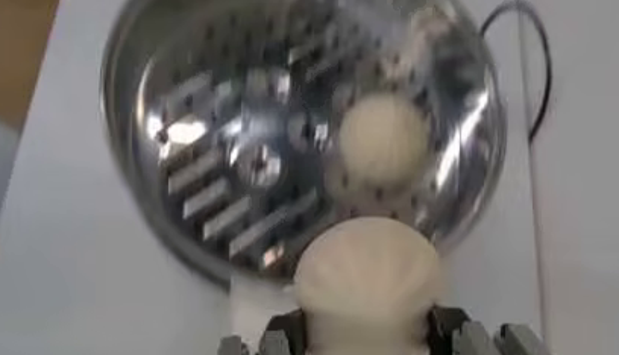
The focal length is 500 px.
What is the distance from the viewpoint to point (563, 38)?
70.7 centimetres

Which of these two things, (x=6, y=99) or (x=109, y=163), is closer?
(x=109, y=163)

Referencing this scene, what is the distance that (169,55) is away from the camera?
437 mm

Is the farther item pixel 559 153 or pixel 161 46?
pixel 559 153

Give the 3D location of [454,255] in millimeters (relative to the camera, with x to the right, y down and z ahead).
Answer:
(174, 94, 585)

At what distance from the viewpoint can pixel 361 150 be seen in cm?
40.5

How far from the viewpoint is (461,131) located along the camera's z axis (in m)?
0.41

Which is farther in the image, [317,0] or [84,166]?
[84,166]

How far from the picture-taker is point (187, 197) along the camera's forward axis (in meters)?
0.40

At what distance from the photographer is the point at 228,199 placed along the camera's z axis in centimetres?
40.7

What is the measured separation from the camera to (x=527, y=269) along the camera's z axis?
0.59 meters

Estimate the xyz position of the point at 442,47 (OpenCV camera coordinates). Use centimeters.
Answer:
(11.6, -11.3, 43.6)

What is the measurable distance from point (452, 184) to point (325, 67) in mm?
162

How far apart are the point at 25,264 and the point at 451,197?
413mm

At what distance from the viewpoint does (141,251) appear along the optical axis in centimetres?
52.7

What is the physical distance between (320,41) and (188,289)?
11.07 inches

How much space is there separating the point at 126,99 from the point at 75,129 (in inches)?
8.33
